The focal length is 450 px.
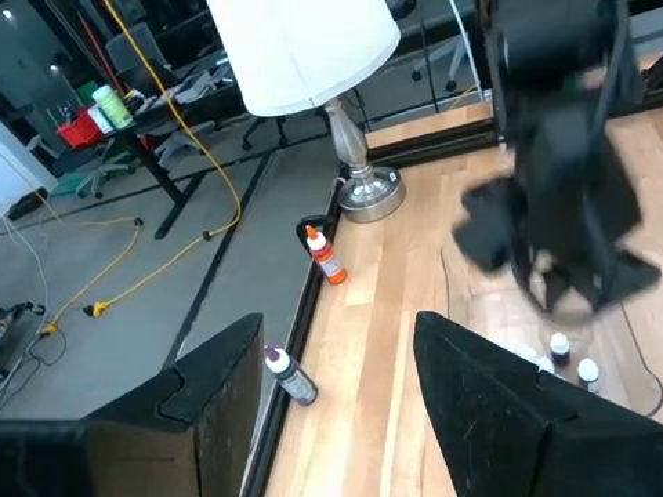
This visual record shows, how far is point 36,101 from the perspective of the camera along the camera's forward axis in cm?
462.9

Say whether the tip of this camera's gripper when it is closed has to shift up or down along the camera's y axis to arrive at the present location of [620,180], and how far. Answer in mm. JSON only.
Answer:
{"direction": "up", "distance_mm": 63}

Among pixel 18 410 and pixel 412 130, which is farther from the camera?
pixel 18 410

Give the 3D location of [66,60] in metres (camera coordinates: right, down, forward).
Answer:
(-2.626, -1.873, 4.263)

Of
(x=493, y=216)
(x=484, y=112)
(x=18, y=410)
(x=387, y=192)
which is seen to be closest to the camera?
(x=493, y=216)

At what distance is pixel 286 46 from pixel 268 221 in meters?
2.207

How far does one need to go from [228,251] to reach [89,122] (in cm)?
115.8

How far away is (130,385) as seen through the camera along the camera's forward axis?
218.3cm

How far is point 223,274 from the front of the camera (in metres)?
2.557

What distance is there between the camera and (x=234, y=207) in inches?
121.49

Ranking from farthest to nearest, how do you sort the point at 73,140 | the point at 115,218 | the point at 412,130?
the point at 115,218 → the point at 73,140 → the point at 412,130

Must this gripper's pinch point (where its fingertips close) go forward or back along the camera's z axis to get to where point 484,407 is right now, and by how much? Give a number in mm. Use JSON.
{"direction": "back", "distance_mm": 34}

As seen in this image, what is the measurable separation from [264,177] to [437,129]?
236.3 cm

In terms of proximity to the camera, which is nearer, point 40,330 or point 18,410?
point 18,410

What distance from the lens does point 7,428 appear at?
0.033 metres

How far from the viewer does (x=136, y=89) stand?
2860mm

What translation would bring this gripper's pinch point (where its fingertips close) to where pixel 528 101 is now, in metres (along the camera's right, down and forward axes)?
(0.132, -0.122, 0.207)

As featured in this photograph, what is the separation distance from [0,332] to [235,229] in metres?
1.810

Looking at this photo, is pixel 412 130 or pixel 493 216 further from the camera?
pixel 412 130

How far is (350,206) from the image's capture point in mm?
853

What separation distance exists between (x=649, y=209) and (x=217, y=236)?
255.7 cm

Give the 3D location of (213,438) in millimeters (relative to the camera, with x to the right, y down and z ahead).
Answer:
(-17, 27, 63)

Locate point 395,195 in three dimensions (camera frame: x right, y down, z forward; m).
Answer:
(0.117, -0.098, 0.838)

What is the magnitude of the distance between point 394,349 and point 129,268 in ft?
9.512

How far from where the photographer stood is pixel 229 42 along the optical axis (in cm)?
62.1

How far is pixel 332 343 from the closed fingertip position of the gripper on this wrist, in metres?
0.576

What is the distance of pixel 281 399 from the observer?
61.4cm
